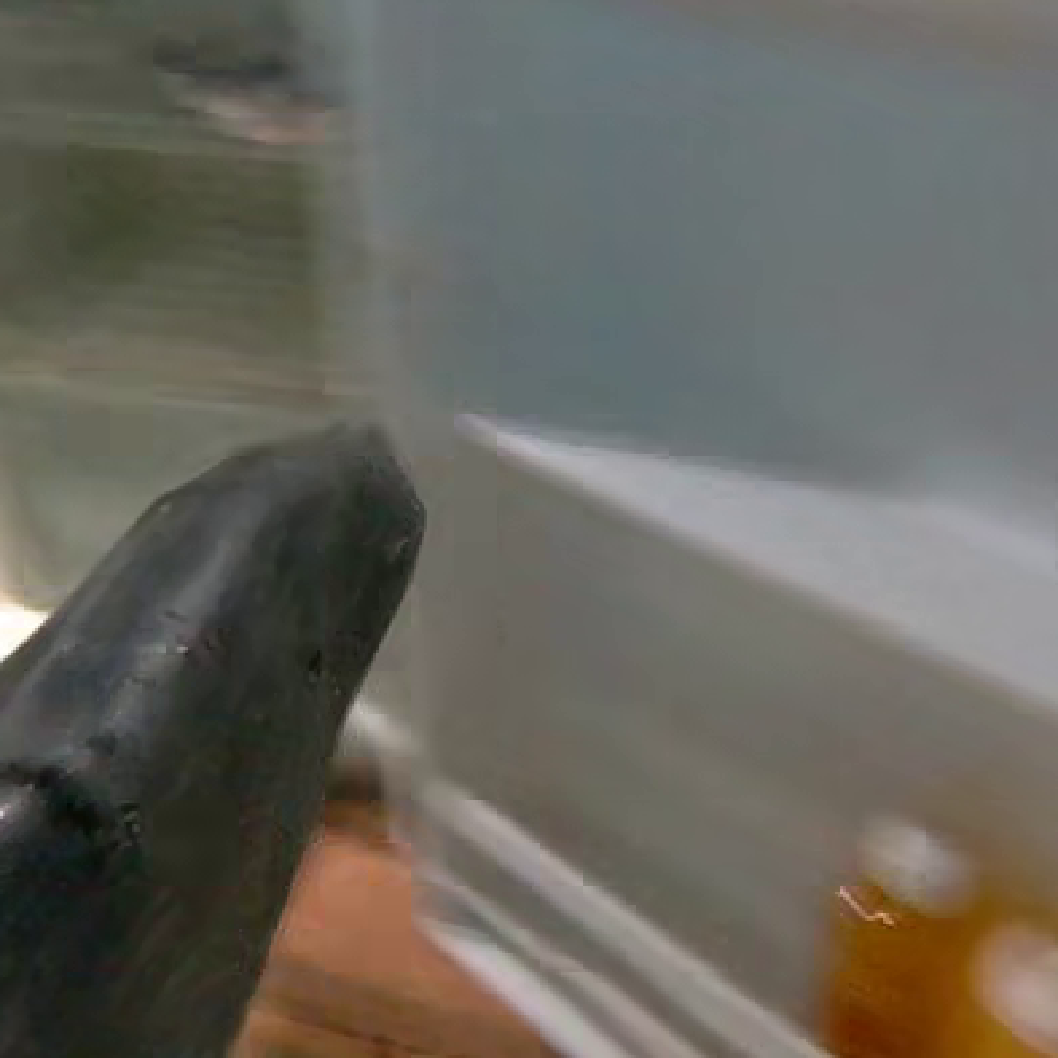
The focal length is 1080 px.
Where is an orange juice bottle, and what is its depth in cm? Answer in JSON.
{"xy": [903, 908], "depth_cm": 45.5}
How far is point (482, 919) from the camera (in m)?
0.697
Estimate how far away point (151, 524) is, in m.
0.075
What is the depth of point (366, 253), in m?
0.459
